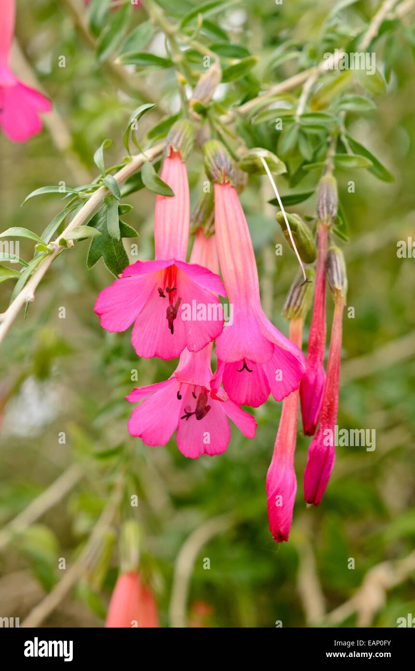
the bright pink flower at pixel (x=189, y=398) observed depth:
30.8 cm
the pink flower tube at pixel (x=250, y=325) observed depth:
28.0 cm
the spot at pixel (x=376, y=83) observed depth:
34.6 cm
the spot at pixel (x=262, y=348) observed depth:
27.5 cm
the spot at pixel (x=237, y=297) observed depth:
28.7 cm
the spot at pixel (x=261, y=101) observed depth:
33.2 cm
